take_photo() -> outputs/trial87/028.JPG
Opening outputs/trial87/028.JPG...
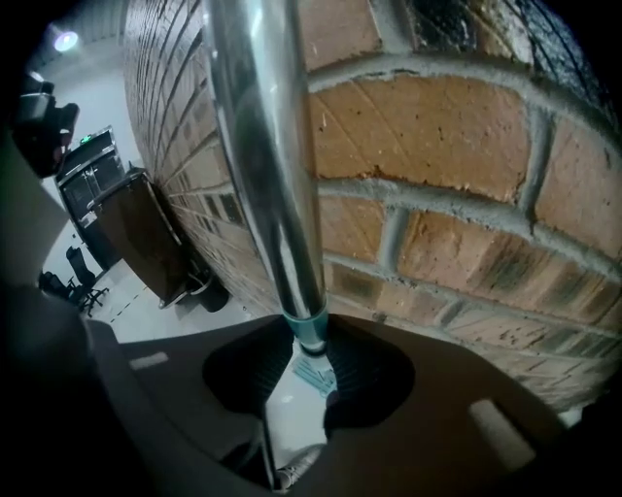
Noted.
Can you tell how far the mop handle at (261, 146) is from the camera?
3.6 cm.
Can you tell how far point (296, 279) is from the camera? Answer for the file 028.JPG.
6.1 cm.
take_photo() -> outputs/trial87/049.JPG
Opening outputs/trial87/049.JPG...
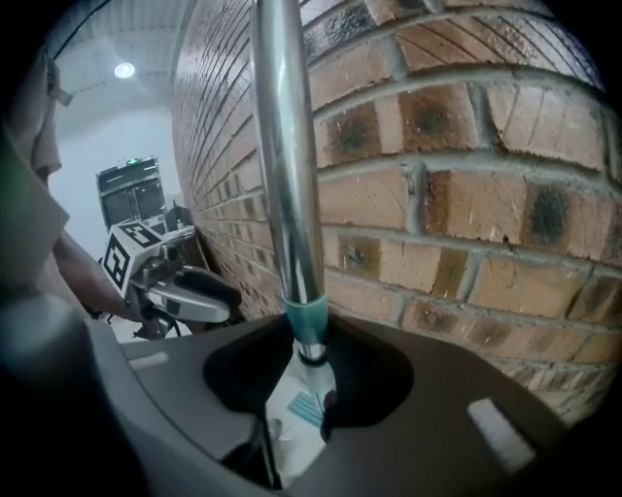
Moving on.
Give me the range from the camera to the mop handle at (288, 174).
5.2 cm.
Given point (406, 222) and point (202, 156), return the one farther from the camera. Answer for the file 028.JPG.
Point (202, 156).
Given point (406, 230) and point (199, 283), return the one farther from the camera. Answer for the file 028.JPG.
Point (199, 283).
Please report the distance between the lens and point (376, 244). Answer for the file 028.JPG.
9.3 cm.
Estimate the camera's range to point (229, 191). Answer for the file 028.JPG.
16.5 cm.
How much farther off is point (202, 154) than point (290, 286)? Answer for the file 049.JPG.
39.6 cm.
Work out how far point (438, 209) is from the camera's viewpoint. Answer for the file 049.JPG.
8.8 cm.
